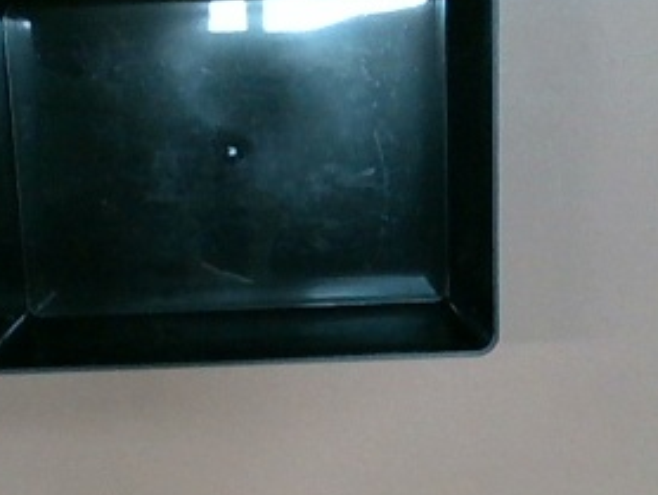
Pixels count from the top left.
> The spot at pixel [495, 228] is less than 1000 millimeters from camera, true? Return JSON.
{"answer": true}
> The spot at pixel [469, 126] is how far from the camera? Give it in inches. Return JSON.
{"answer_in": 23.8}
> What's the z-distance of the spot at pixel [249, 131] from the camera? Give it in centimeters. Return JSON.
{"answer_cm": 63.7}
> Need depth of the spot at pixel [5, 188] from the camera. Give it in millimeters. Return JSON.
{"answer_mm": 607}
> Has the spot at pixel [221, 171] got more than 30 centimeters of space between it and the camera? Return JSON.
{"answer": true}
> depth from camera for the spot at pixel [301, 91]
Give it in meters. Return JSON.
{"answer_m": 0.634}
